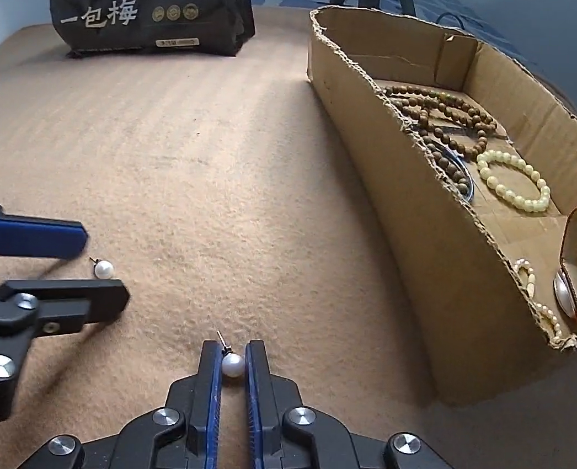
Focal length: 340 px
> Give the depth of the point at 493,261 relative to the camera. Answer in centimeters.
7.5 centimeters.
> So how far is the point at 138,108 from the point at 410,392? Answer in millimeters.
approx 246 millimeters
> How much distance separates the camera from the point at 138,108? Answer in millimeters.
Roughly 223 millimeters.
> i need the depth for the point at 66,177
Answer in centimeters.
17.3 centimeters, roughly.
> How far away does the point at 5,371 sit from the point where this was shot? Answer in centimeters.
Close to 5.2 centimeters.
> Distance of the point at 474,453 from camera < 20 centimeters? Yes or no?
yes
